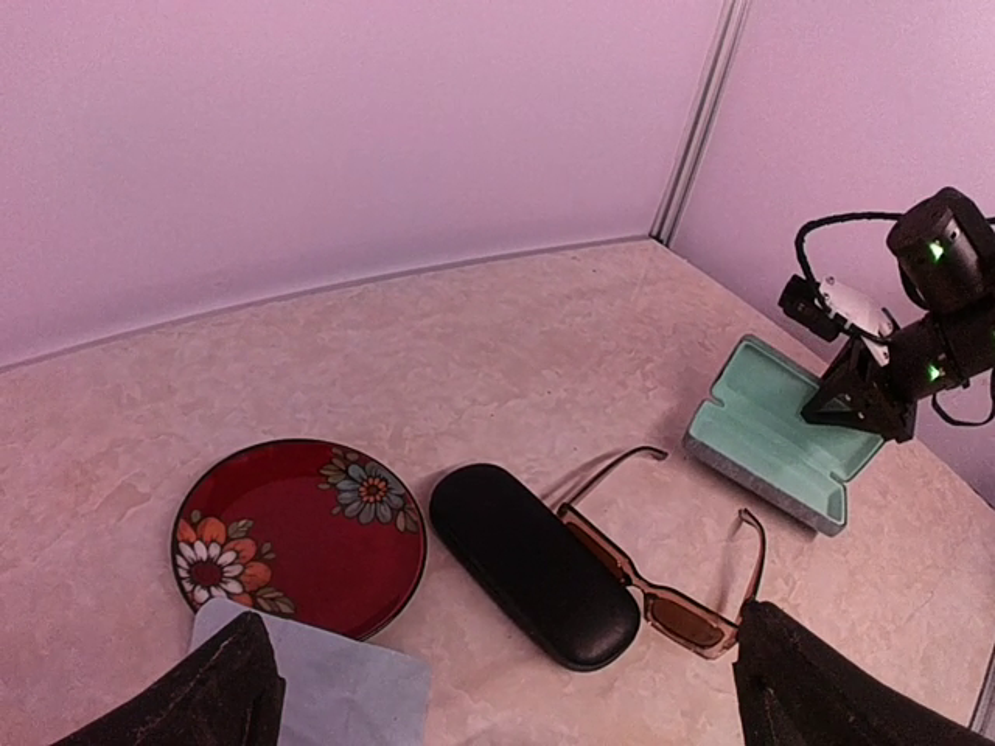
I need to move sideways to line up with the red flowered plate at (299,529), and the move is 0.13m to the left.
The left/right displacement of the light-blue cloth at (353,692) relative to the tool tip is 0.08m to the left.
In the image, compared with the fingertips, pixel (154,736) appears lower.
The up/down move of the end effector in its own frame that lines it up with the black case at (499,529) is 0.14m down.
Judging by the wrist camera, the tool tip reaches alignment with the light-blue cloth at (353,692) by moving down.
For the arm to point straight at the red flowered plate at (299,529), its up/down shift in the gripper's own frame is 0.14m down.
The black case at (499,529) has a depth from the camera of 0.33m.
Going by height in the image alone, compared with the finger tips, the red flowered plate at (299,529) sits higher.
